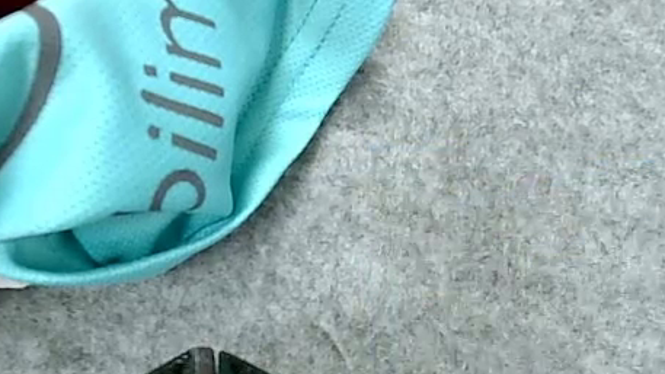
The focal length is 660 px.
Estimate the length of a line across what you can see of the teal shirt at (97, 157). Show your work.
Real span ≈ 6.0 cm
Endpoints: (25, 9), (154, 274)
Span in pixels = √((154 - 25)² + (274 - 9)²) = 295 px
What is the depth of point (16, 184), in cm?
11.8
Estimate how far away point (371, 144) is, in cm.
17.9
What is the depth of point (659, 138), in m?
0.191
